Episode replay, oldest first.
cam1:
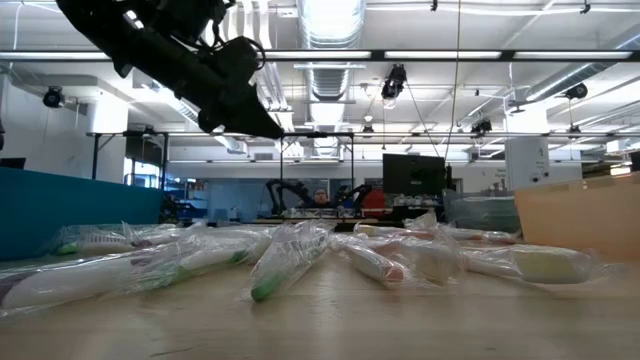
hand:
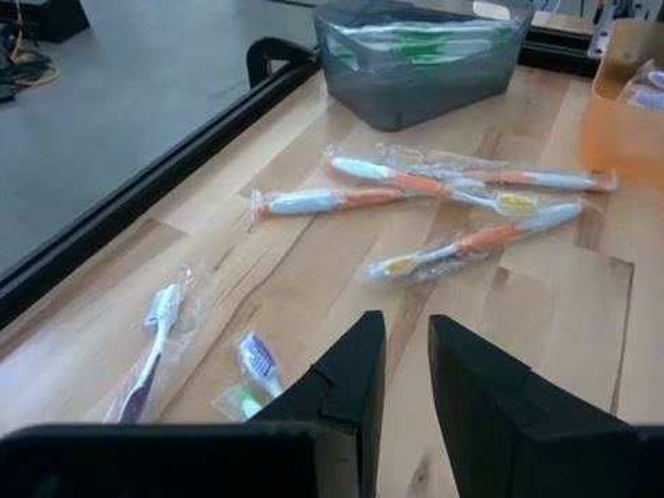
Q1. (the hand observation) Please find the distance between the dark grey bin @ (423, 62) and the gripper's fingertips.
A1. 370 mm

